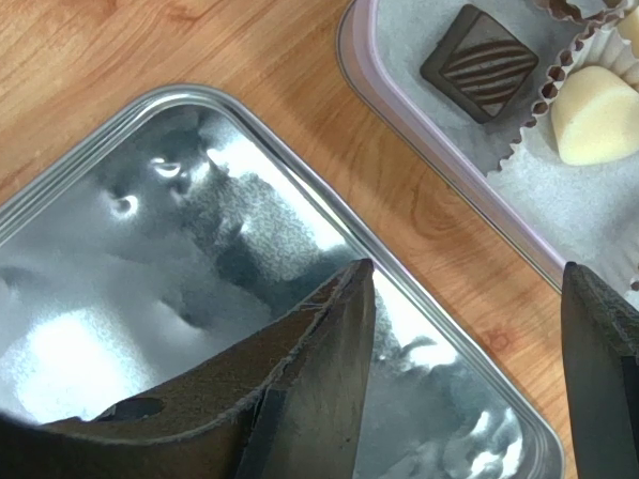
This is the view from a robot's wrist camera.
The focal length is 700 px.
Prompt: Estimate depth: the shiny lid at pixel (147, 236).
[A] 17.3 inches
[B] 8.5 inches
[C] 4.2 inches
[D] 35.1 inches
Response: [B]

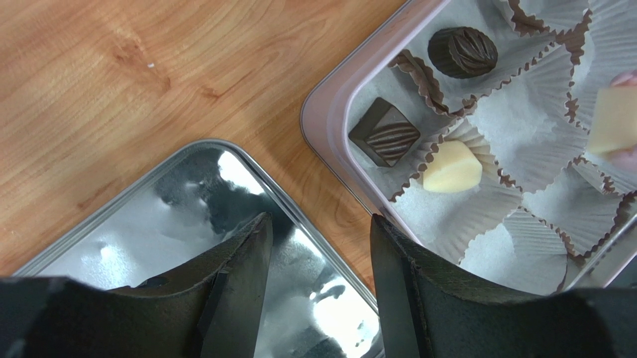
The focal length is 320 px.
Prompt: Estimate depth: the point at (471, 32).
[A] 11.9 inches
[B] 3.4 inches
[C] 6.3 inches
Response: [C]

